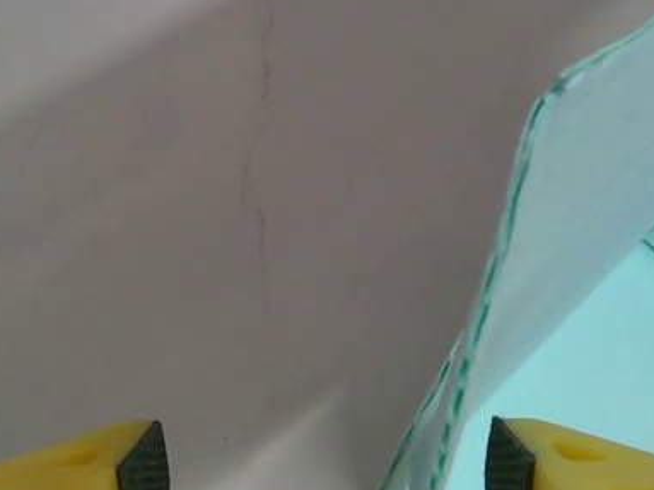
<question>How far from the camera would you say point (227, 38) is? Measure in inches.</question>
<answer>Around 10.4 in</answer>
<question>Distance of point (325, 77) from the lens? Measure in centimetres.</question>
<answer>Around 26.6 cm</answer>
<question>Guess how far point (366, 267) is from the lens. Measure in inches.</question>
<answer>Around 9.3 in</answer>
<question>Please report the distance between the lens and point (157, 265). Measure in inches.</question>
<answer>Around 8.9 in</answer>
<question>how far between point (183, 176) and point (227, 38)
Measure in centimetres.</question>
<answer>Around 6.5 cm</answer>
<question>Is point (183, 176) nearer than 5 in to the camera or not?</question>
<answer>No</answer>
